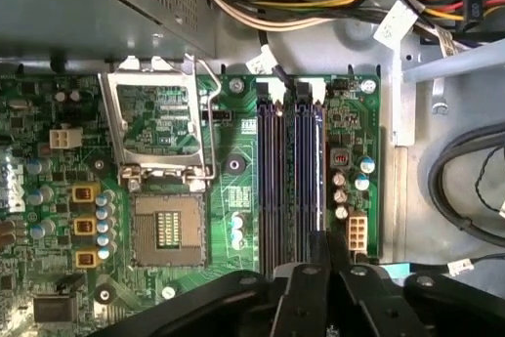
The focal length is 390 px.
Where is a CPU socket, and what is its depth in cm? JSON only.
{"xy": [166, 231], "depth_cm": 21.7}
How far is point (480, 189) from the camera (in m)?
0.235
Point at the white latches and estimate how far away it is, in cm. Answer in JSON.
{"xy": [279, 90], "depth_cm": 19.6}
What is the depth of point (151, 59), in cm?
18.2
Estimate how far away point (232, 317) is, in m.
0.102
